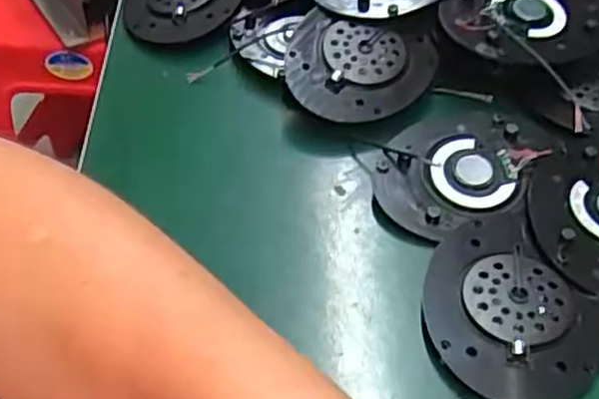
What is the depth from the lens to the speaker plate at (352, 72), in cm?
34.8
